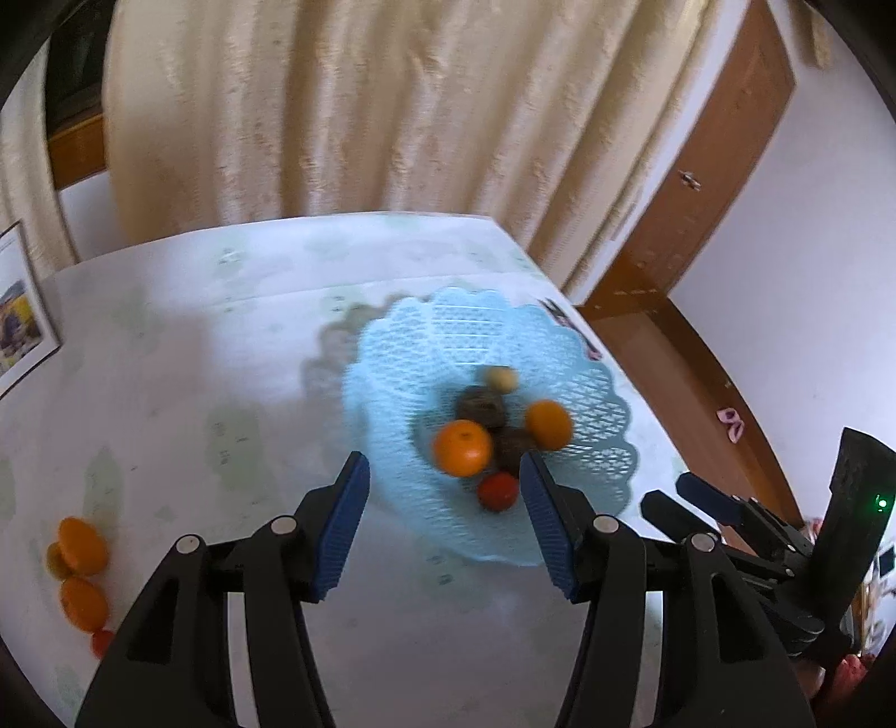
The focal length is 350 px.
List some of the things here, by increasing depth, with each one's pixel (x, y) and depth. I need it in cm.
1. red tomato: [498, 491]; 21.4 cm
2. orange fruit: [462, 448]; 21.4 cm
3. dark brown round fruit: [510, 443]; 23.0 cm
4. dark brown round fruit: [485, 406]; 24.7 cm
5. orange fruit: [549, 423]; 24.9 cm
6. light blue plastic basket: [410, 369]; 26.4 cm
7. small yellowish fruit: [504, 379]; 27.8 cm
8. pink hair tie: [729, 417]; 164.2 cm

